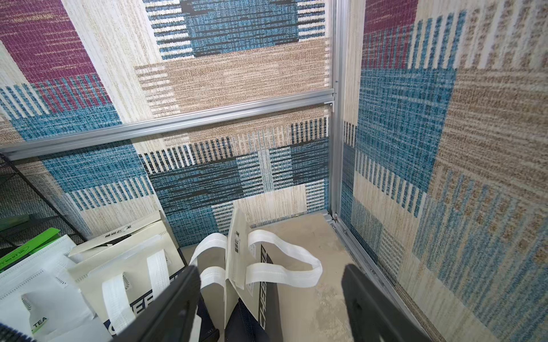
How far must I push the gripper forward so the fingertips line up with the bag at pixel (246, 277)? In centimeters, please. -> 11
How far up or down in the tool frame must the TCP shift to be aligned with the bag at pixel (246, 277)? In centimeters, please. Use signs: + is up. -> -15
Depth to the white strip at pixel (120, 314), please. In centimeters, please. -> 26
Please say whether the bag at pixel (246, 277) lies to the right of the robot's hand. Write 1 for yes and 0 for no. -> 0
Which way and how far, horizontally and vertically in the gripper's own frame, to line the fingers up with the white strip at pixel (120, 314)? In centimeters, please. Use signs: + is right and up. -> [-20, -19]
